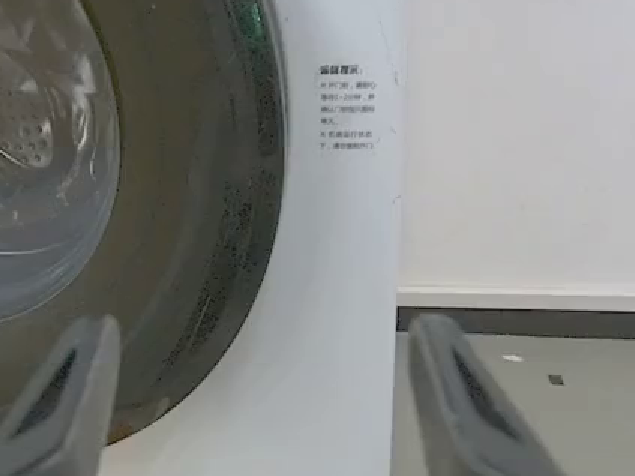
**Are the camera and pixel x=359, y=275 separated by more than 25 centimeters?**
Yep

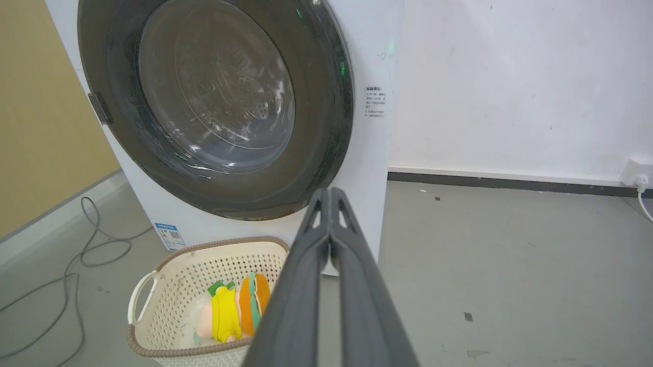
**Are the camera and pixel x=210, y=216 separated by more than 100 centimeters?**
Nope

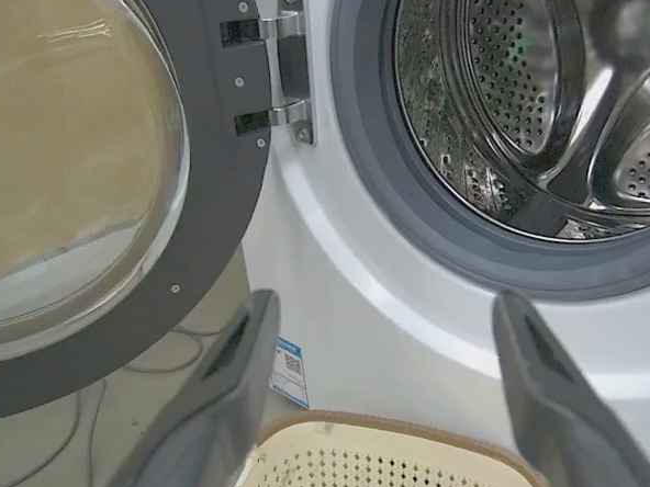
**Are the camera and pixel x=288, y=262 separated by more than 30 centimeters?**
Yep

